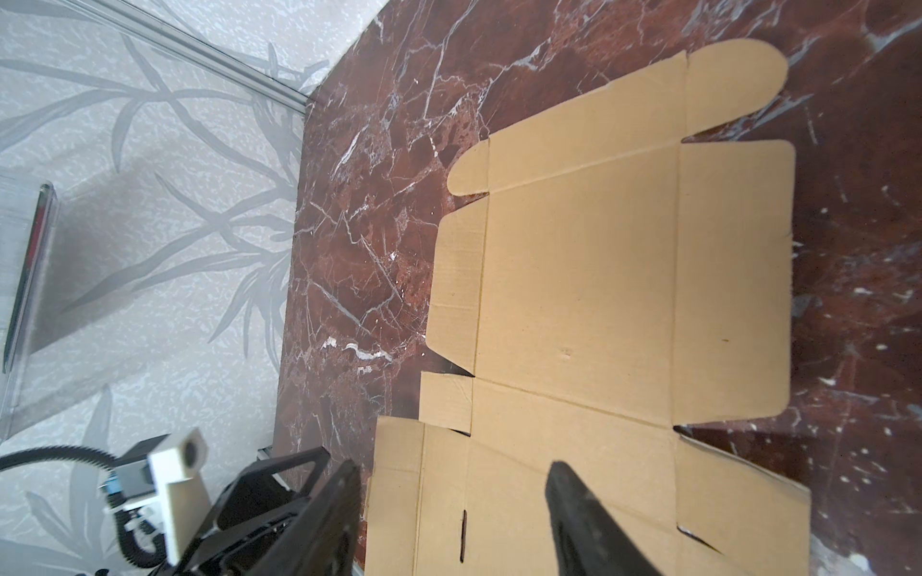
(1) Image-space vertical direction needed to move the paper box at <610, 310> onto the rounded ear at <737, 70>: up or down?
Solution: Up.
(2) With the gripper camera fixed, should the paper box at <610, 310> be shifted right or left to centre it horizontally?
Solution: Left.
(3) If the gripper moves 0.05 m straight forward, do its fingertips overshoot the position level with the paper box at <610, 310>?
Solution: No.
